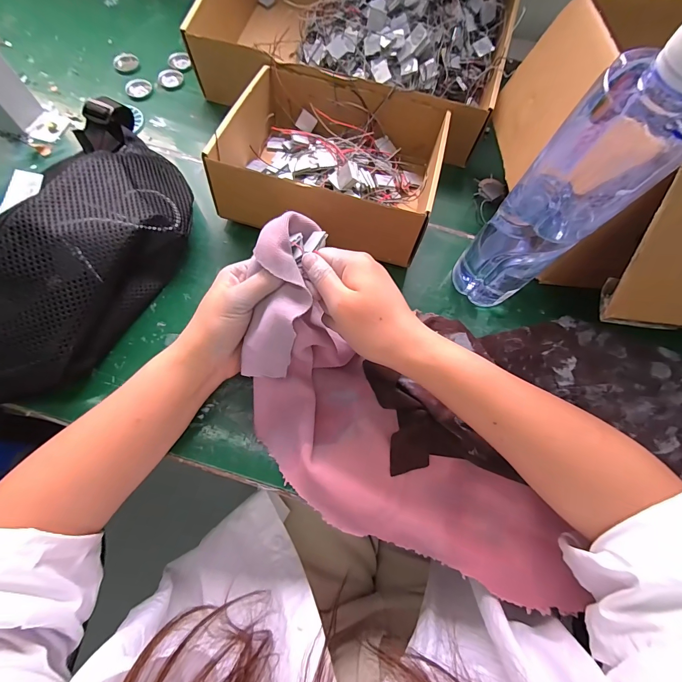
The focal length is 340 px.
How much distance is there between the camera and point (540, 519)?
0.27m

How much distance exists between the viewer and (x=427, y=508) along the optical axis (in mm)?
283

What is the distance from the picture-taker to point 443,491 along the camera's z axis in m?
0.29

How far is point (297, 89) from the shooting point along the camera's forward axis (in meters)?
0.39

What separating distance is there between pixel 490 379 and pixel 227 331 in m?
0.19

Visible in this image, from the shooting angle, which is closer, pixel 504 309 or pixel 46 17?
pixel 504 309

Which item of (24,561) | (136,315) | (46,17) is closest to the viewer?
(24,561)

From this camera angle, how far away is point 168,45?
48.9 cm

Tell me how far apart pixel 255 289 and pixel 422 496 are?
0.707ft

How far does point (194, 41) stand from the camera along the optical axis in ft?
1.24

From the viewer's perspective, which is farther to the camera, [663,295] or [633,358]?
[633,358]

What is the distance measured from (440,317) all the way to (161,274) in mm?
276

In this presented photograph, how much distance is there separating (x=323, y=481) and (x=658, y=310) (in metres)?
0.30

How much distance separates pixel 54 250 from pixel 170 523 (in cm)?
47.9

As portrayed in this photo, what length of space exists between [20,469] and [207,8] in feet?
1.65

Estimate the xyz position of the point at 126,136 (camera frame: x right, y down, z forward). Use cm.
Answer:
(-23.7, -22.7, 37.9)

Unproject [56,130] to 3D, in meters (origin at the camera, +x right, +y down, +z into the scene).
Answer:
(-0.332, -0.245, 0.399)

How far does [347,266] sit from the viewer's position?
0.23 m

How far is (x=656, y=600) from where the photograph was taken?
7.11 inches

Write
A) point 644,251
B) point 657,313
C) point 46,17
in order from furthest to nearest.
point 46,17 > point 657,313 > point 644,251

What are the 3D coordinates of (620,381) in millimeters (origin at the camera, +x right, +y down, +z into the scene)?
(270, 39, 331)

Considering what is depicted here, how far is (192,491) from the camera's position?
23.32 inches

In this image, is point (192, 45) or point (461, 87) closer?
point (192, 45)
